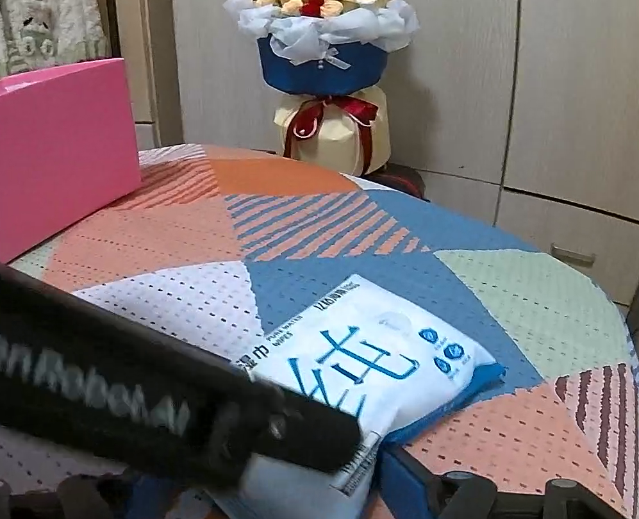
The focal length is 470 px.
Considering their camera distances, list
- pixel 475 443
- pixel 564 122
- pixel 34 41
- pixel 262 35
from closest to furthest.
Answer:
1. pixel 475 443
2. pixel 262 35
3. pixel 564 122
4. pixel 34 41

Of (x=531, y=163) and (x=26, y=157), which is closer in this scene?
(x=26, y=157)

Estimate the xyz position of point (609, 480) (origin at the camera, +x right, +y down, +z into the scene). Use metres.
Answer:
(0.118, 0.080, 0.149)

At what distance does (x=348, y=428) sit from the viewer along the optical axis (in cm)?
9.8

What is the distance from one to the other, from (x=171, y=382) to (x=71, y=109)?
300 millimetres

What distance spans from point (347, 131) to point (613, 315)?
53.9cm

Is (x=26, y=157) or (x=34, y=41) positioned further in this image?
(x=34, y=41)

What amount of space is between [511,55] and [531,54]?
1.44 inches

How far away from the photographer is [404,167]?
0.886 metres

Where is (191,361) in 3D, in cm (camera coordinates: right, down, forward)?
(-1.8, 1.4, 6.3)

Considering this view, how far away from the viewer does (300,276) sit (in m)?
0.253

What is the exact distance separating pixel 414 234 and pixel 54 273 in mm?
235

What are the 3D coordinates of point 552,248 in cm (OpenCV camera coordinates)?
(47.8, -4.0, 90.1)

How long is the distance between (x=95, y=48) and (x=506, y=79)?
36.32 inches

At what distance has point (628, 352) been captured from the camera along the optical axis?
233 mm

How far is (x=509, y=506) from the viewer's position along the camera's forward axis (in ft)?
0.271

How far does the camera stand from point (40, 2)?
2.974 feet

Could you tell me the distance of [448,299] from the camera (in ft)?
0.818

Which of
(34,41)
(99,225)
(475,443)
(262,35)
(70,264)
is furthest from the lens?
(34,41)

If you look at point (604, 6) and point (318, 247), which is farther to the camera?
point (604, 6)

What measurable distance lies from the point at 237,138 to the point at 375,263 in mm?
825

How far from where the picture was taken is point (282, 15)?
2.019ft

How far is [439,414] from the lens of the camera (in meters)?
0.169
